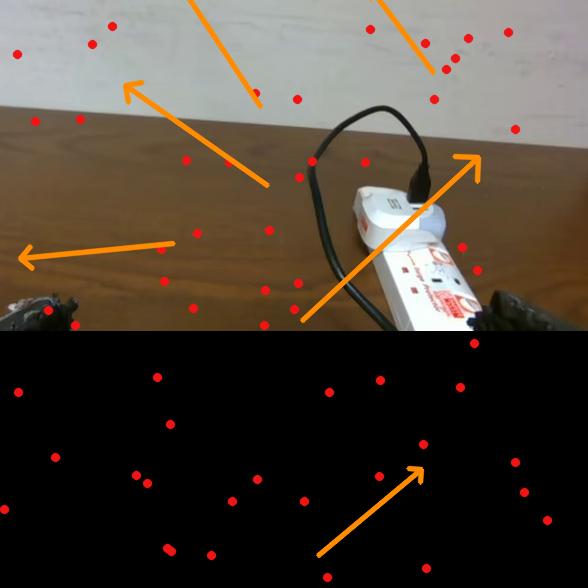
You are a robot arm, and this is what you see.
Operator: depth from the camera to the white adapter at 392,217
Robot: That's 0.35 metres.
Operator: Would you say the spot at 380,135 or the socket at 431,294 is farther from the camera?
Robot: The farther one is the spot at 380,135.
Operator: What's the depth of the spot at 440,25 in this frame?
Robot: Estimated at 0.59 metres.
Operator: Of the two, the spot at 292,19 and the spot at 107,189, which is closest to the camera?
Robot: the spot at 107,189
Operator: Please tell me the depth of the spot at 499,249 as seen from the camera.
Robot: 0.41 metres.
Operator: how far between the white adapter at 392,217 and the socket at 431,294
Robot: Looks like 0.07 metres.
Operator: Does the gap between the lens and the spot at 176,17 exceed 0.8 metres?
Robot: no
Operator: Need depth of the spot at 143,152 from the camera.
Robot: Estimated at 0.51 metres.
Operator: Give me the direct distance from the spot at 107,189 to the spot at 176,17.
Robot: Approximately 0.26 metres.
